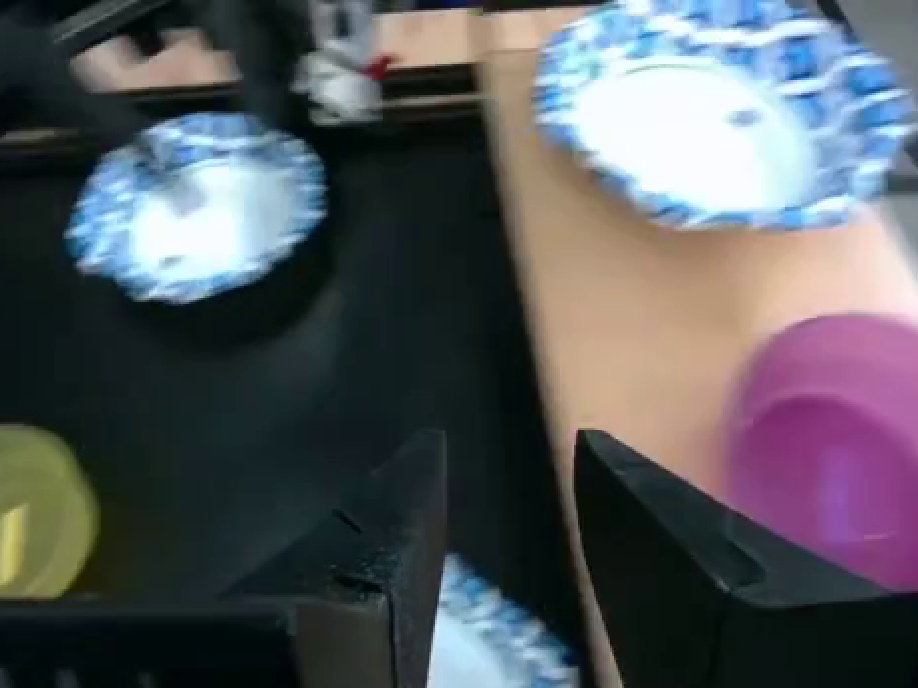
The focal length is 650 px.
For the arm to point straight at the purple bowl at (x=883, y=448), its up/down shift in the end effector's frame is 0.062 m down.
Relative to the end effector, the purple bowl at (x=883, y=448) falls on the right.
